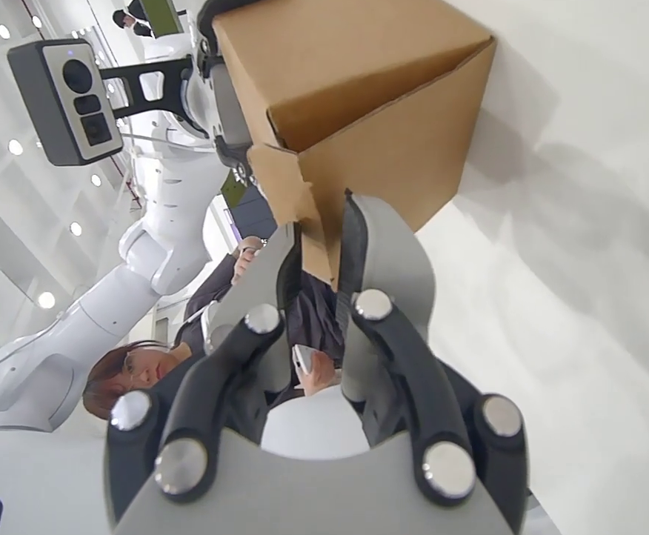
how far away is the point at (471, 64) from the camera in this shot 4.2 in.
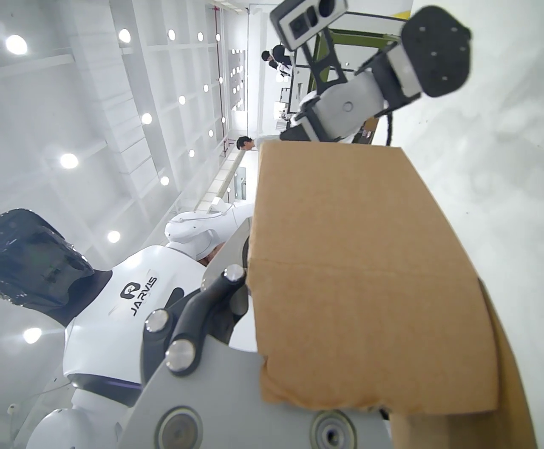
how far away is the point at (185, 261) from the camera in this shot 17.4 in.
